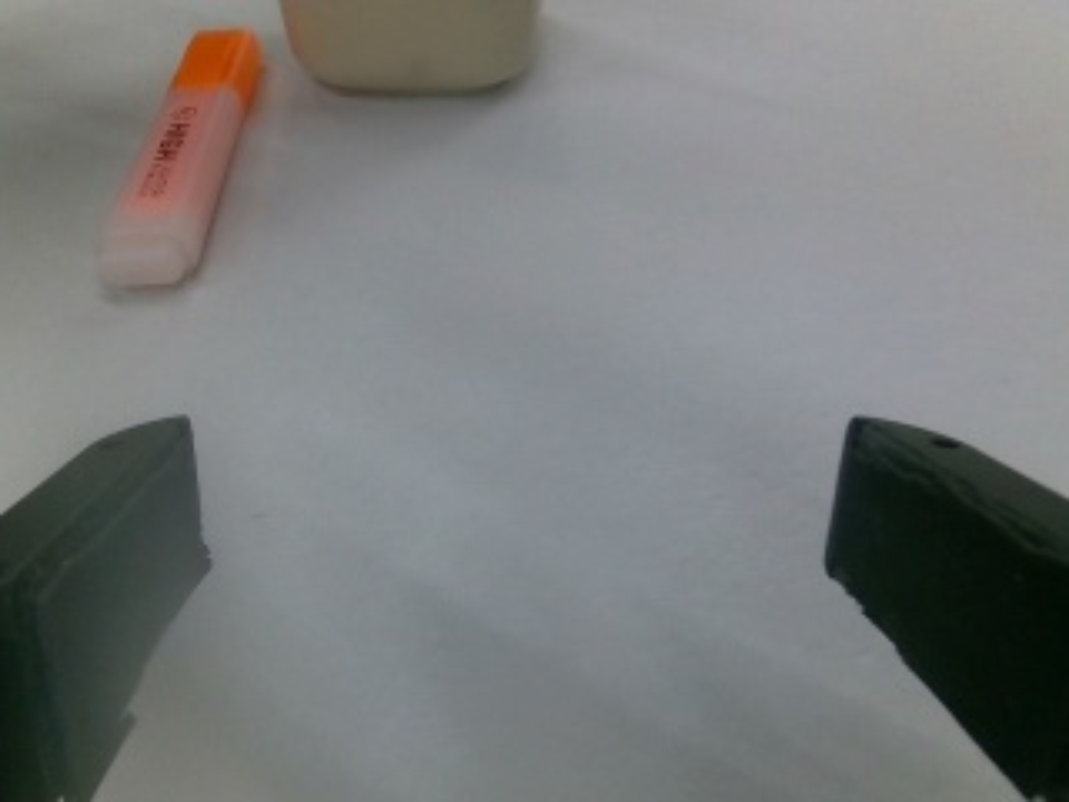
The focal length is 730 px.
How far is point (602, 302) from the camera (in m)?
0.174
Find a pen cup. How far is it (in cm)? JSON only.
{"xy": [375, 45], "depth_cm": 21.8}
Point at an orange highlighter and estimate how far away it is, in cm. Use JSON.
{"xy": [158, 225], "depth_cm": 17.9}
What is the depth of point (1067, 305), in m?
0.166
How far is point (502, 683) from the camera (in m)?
0.120
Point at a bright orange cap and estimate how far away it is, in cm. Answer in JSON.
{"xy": [222, 61], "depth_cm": 23.2}
